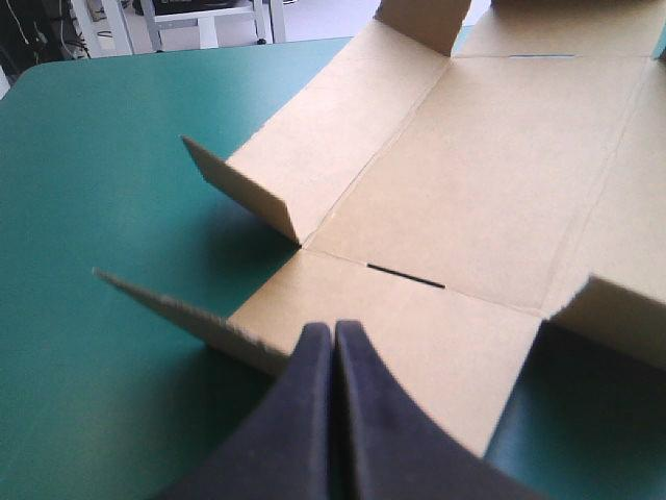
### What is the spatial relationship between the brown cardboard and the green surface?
The brown cardboard is lying on the green surface.

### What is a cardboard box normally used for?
It is normally used for packing, storing or shipping items.

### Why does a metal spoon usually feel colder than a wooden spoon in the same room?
Metal conducts heat away from the hand faster than wood does.

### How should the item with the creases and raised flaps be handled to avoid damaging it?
Fold gently along the creases.

### Distance of the sheet near x=364, y=219 from camera < 60 cm? Answer yes or no.
yes

